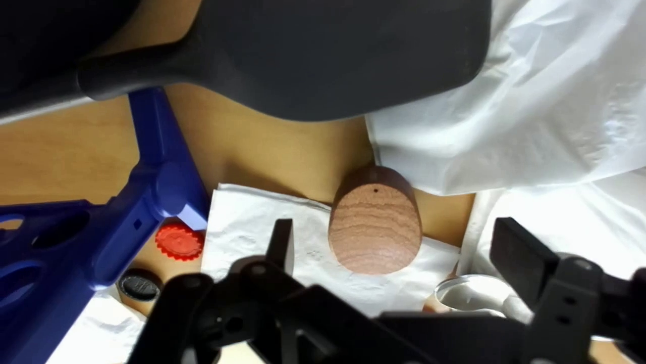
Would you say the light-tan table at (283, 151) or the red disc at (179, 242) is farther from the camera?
the red disc

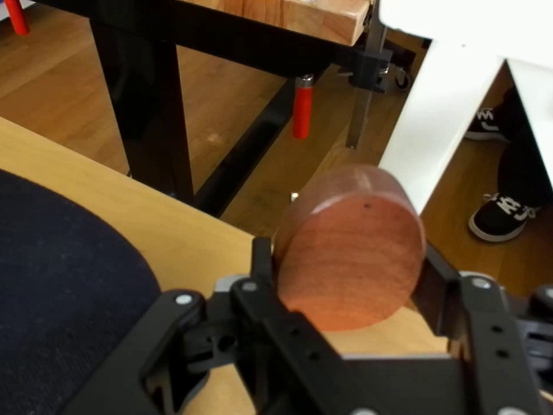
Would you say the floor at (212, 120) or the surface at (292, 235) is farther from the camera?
the floor at (212, 120)

